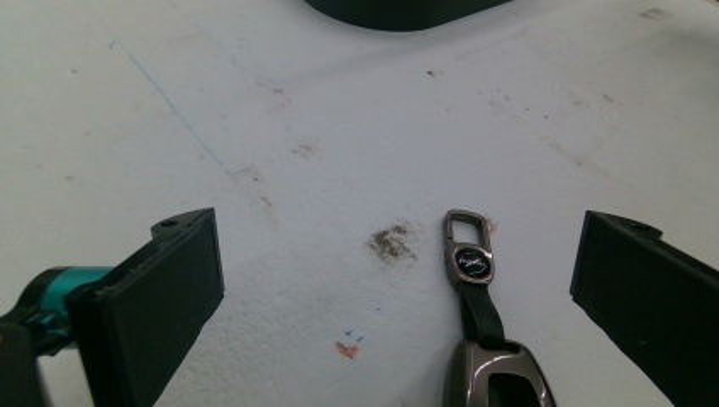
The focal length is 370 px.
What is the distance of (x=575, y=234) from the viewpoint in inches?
7.79

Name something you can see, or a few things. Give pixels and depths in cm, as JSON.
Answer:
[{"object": "fob", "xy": [499, 377], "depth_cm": 12.8}]

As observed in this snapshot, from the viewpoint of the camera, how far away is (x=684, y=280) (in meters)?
0.067

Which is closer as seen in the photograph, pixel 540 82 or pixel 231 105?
pixel 231 105

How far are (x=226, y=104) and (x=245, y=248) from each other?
0.104m

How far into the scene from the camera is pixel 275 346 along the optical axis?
5.51 inches

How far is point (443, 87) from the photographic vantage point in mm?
270

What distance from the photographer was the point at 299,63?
262 mm

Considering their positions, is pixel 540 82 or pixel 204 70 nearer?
pixel 204 70

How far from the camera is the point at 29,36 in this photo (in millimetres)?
237

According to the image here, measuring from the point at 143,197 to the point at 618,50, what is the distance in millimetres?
431

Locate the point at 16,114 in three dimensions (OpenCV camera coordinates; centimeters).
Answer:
(-18.2, -4.7, 19.4)

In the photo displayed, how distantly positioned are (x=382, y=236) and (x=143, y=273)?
0.412 feet

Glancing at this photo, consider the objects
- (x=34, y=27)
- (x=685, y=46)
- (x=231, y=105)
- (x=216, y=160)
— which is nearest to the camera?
(x=216, y=160)

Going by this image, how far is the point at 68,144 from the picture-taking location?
0.186 metres

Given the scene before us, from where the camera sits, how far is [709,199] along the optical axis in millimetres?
234

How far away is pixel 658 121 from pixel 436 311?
26.2cm

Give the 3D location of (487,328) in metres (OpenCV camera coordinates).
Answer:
(0.049, 0.048, 0.141)
